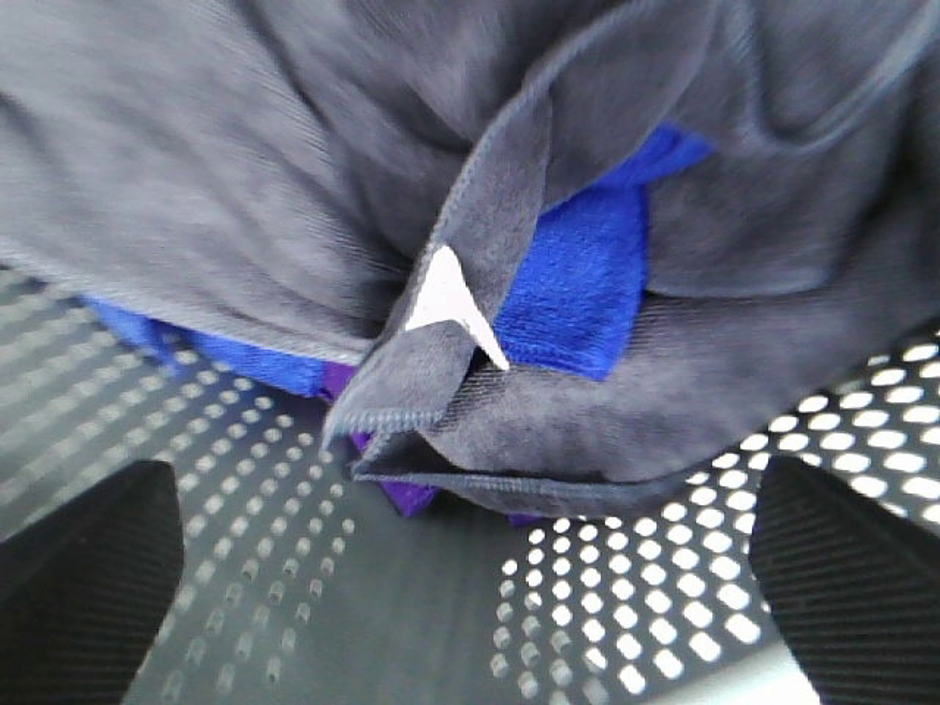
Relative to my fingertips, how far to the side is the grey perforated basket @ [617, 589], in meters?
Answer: 0.045 m right
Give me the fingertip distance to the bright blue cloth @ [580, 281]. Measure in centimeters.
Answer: 10.6 cm
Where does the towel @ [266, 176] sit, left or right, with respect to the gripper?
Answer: left
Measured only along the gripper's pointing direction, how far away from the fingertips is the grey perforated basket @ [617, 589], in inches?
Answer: 2.8 in
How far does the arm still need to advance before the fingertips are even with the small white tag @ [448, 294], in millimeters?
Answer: 72 mm
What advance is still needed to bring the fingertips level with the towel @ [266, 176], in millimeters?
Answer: 121 mm
